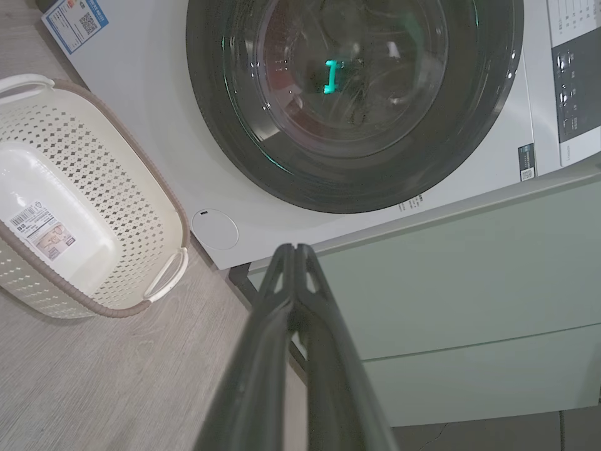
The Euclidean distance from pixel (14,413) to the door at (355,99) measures 26.0 inches.
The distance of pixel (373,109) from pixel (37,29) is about 25.6 inches.
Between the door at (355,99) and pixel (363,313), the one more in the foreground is the door at (355,99).
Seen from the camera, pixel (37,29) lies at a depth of 21.7 inches.
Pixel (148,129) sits 23.8 inches from the camera.
